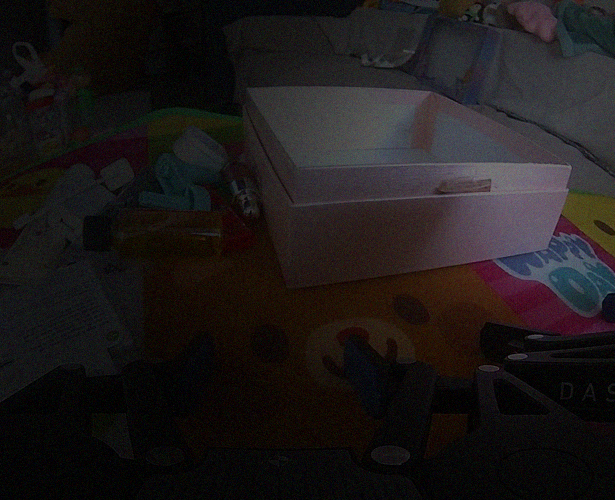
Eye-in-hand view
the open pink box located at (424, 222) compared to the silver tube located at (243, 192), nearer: open pink box
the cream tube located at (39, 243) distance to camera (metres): 0.21
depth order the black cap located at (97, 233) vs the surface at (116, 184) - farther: surface at (116, 184)
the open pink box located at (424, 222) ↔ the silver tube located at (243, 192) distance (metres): 0.13
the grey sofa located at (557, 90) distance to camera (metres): 0.82
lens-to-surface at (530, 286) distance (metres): 0.22
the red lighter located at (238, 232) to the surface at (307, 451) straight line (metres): 0.18
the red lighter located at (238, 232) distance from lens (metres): 0.23
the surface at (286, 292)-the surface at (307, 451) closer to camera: surface at (307, 451)
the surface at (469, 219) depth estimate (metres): 0.21
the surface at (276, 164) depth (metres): 0.20
